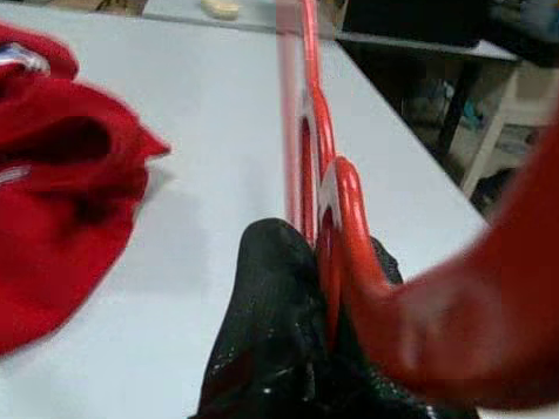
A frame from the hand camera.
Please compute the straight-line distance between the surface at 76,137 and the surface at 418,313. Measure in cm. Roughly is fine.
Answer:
23
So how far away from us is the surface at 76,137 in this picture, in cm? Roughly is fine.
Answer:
25
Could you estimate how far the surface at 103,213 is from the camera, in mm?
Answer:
275
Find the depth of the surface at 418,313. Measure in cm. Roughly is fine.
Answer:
6
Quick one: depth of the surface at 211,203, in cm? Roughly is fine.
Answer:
34
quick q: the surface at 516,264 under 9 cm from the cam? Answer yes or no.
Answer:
yes
